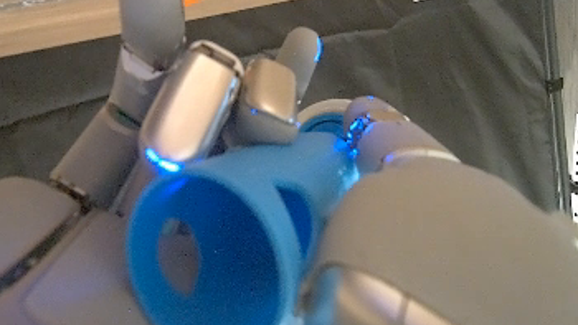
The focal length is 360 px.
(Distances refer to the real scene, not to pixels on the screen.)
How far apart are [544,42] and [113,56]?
1083mm

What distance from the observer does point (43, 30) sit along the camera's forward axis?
0.350 m

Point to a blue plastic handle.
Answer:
[228,253]

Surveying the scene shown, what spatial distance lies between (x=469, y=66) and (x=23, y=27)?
0.941 metres

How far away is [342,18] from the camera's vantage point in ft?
2.449

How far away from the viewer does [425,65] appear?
0.890m

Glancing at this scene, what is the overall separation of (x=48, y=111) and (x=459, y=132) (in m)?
0.902

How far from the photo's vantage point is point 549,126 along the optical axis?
3.873 feet

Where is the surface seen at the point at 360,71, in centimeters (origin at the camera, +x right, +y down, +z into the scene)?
(13.6, -17.2, 79.1)

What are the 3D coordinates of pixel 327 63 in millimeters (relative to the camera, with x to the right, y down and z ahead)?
(69, -180, 747)

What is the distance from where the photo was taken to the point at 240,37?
24.73 inches

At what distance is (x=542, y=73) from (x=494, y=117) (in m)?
0.196

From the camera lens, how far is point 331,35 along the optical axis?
0.740 m

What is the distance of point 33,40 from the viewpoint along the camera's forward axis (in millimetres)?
385

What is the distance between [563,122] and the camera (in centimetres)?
120.9
